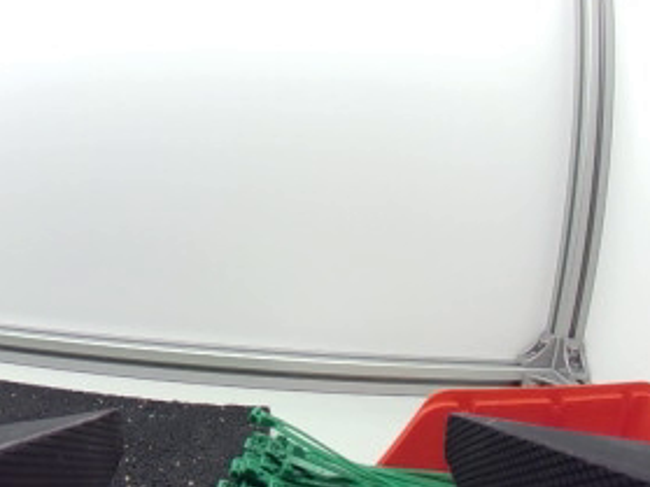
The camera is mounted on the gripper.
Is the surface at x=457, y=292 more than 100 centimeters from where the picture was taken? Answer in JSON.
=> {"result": false}
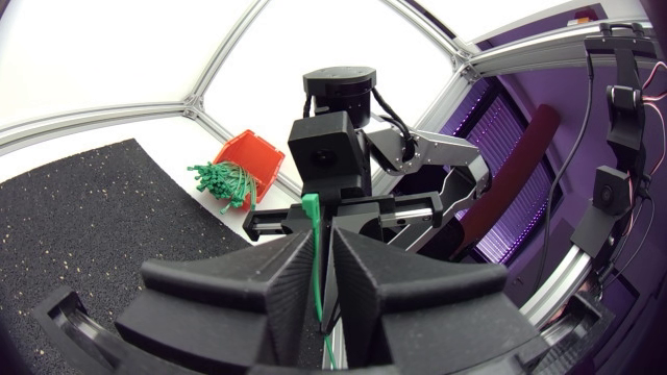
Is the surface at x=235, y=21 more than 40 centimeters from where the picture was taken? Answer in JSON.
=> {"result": true}
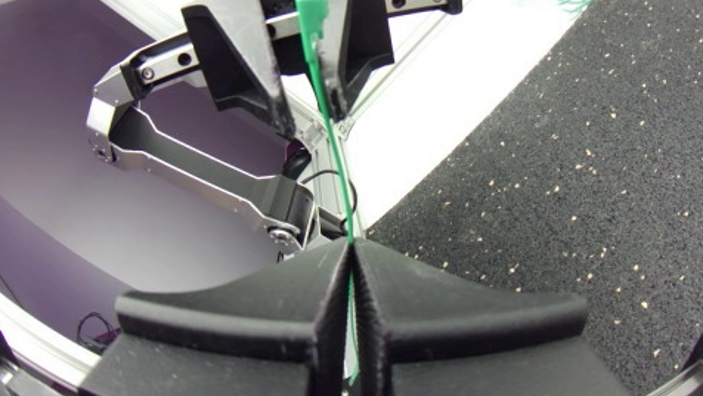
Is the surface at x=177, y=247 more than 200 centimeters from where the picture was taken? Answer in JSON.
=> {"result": false}
